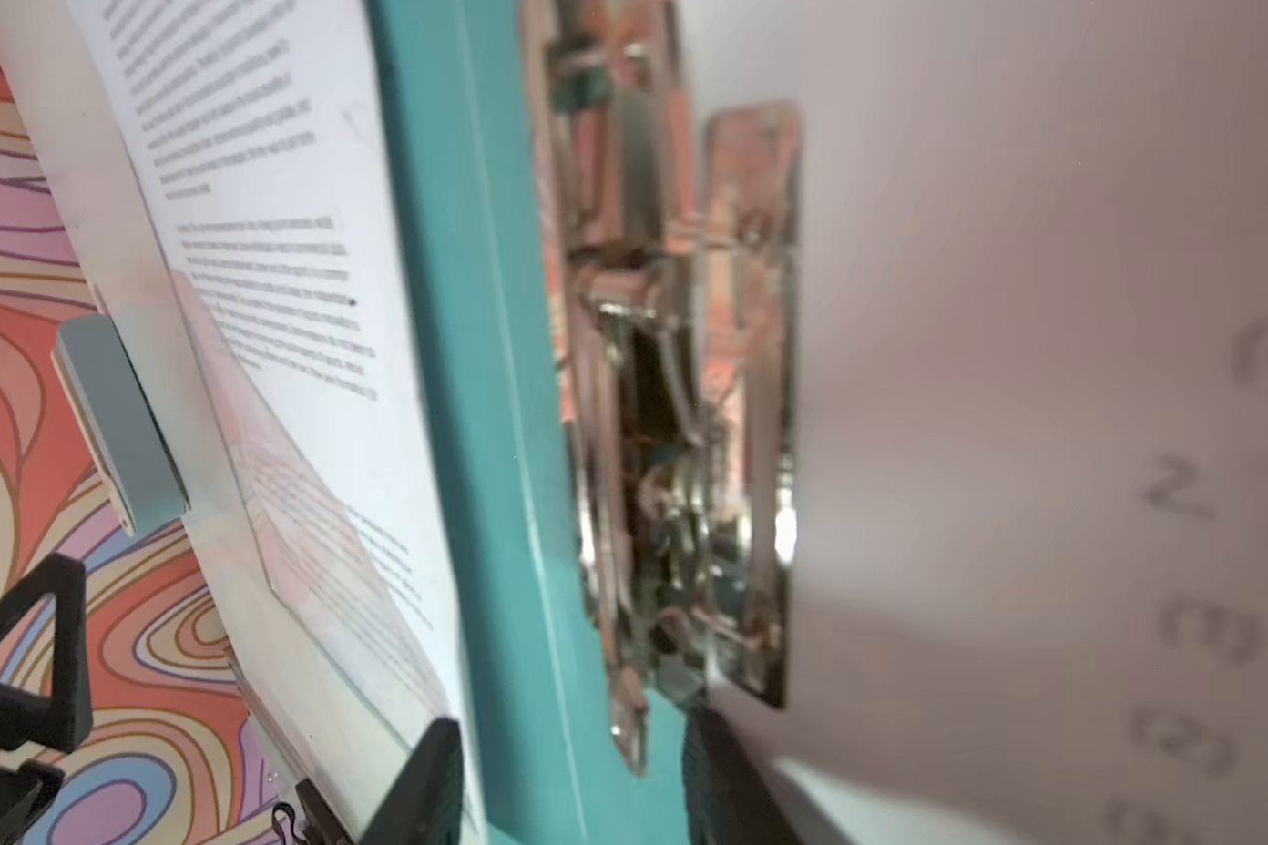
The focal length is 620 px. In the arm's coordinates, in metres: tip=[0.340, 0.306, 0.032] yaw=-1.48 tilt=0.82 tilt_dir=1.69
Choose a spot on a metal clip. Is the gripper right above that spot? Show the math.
Metal clip: pixel (669, 282)
Spot straight below the gripper: (604, 709)
Error right in the image ≈ 0.003 m
Error up in the image ≈ 0.067 m
Image right, in the arm's axes = (cos(yaw), sin(yaw)) = (cos(-1.48), sin(-1.48)) = (0.091, -0.996)
Image up, in the arm's axes = (-sin(yaw), cos(yaw)) = (0.996, 0.091)
Move = error right × image right + error up × image up = 0.003 × (0.091, -0.996) + 0.067 × (0.996, 0.091) = (0.067, 0.003) m
New position = tip + move = (0.340, 0.306) + (0.067, 0.003) = (0.407, 0.309) m
Length of the move = √(0.067² + 0.003²) = 0.067 m
Lined up (within 0.02 m)? 0.067 ≥ 0.02, so no
